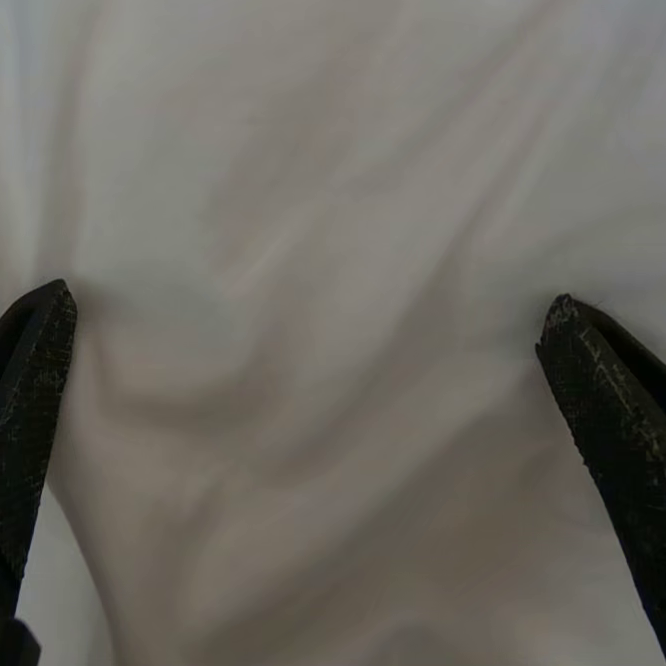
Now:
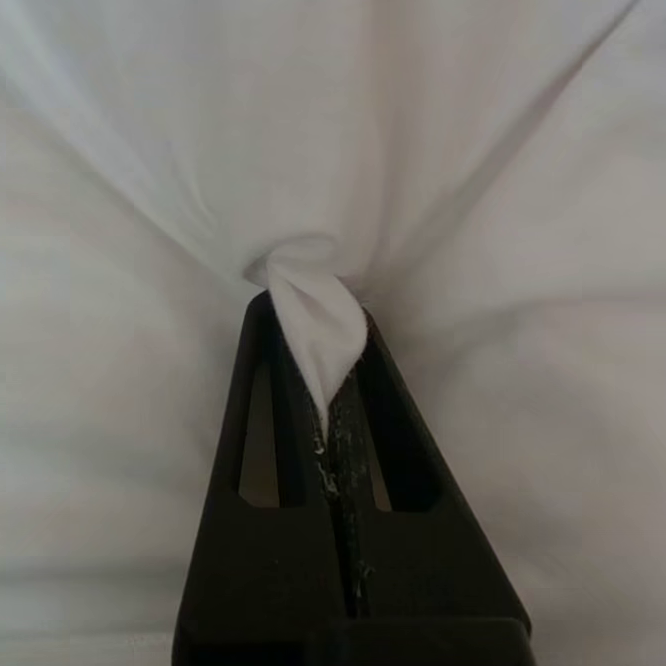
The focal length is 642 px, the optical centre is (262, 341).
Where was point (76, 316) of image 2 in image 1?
out of view
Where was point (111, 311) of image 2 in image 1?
out of view
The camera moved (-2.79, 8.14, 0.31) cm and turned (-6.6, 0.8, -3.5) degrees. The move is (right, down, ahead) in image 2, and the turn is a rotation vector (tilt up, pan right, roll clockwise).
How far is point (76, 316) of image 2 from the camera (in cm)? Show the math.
In image 1: out of view, so can't triangulate
Depth ≈ 15.9 cm
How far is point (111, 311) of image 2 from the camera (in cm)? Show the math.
In image 1: out of view, so can't triangulate
Depth ≈ 15.8 cm
